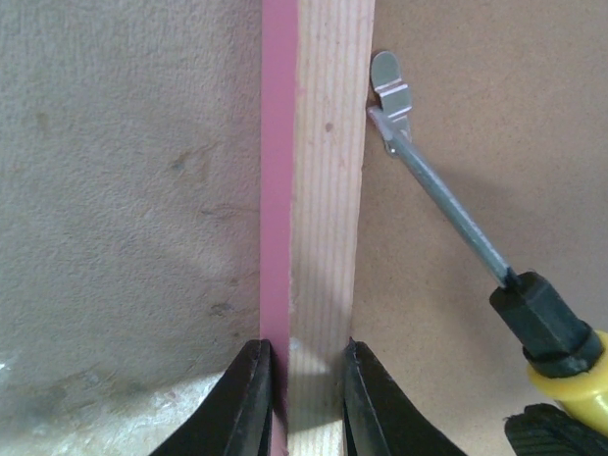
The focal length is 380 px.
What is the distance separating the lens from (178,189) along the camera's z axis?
82 mm

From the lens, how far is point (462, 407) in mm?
135

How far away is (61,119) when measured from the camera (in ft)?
0.230

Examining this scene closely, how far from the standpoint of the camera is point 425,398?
12.5 centimetres

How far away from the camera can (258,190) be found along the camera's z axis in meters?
0.089

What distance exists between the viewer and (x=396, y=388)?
0.066 meters

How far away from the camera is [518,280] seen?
0.078 meters

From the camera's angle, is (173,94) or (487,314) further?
(487,314)

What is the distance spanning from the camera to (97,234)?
7.7 centimetres

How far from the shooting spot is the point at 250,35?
0.264 ft

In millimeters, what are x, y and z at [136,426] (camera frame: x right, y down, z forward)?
(-40, 47, 91)

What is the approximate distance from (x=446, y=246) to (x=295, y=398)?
0.060m

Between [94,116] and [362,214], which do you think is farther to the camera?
[362,214]

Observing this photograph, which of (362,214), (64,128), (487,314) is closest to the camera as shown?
(64,128)

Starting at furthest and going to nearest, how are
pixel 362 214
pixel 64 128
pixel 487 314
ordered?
pixel 487 314, pixel 362 214, pixel 64 128

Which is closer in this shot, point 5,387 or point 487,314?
point 5,387

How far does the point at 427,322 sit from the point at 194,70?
0.093 meters

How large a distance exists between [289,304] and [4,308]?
0.182 feet

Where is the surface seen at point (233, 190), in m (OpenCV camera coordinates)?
(-0.016, -0.008, 0.087)

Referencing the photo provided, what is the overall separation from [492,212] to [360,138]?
63 millimetres

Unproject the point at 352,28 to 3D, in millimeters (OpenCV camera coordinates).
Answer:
(9, -36, 69)

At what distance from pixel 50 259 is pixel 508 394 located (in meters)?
0.157
